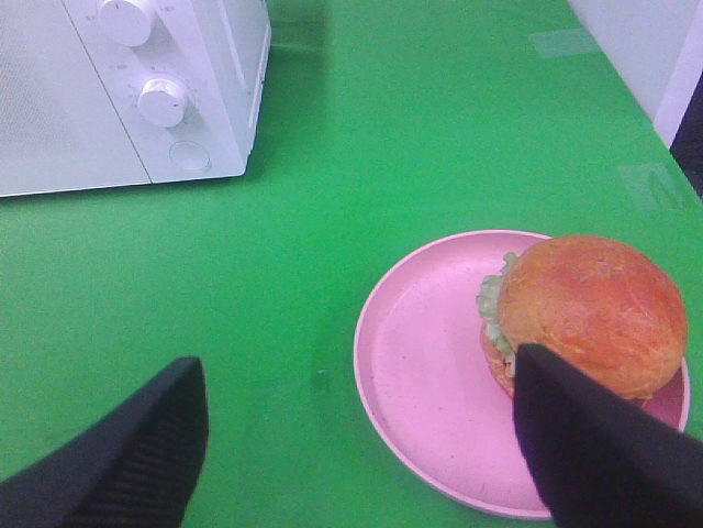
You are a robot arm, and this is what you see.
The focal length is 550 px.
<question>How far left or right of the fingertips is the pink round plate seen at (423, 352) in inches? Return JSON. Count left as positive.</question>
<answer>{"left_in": -2.2}</answer>
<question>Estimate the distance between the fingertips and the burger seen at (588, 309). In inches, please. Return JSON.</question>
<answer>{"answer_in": 8.2}</answer>
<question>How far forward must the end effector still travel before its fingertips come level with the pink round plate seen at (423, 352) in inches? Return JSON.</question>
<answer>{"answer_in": 9.3}</answer>
